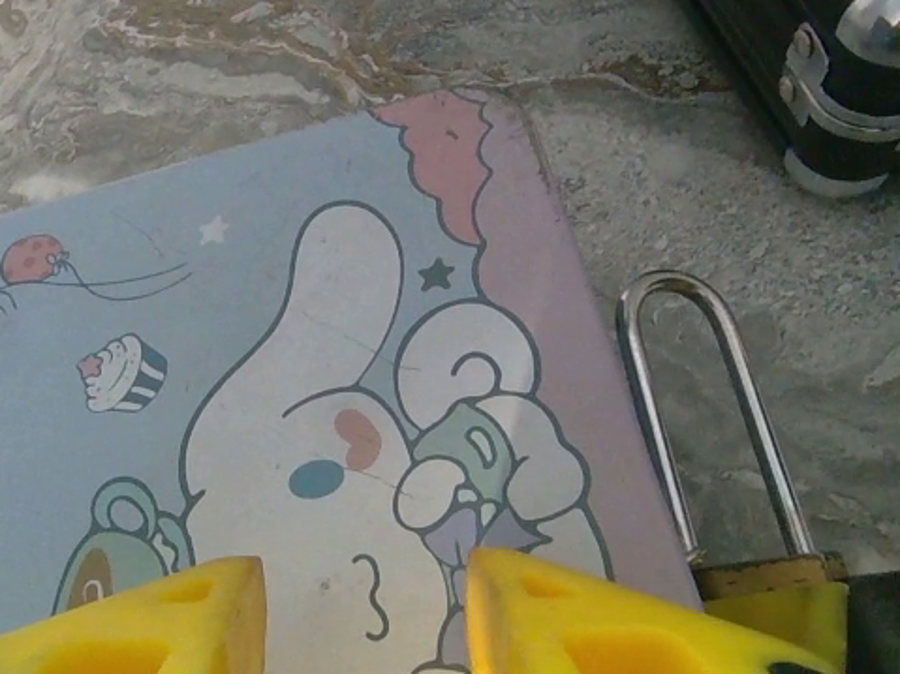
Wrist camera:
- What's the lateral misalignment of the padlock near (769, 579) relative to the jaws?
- Should be 6.0 cm to the right.
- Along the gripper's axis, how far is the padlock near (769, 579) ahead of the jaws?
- Approximately 1.3 cm.
